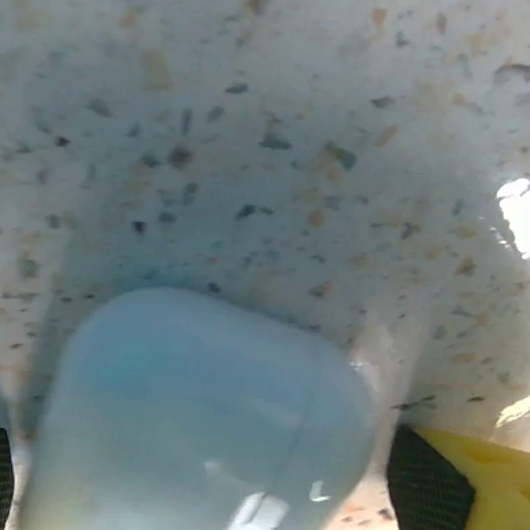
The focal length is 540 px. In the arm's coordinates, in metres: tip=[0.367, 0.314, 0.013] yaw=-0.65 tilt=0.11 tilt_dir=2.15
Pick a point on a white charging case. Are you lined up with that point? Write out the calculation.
White charging case: pixel (198, 445)
Spot straight below the gripper: (201, 457)
Offset right in the image ≈ 0.001 m
Offset up in the image ≈ 0.013 m
Image right, in the arm's axes = (cos(yaw), sin(yaw)) = (cos(-0.65), sin(-0.65)) = (0.796, -0.605)
Image up, in the arm's axes = (-sin(yaw), cos(yaw)) = (0.605, 0.796)
Move = offset right × image right + offset up × image up = 0.001 × (0.796, -0.605) + 0.013 × (0.605, 0.796) = (0.009, 0.010) m
Goal = tip + move = (0.367, 0.314) + (0.009, 0.010) = (0.376, 0.324) m
Distance to move = √(0.009² + 0.010²) = 0.013 m
Lined up (within 0.02 m)? 0.013 < 0.02, so yes
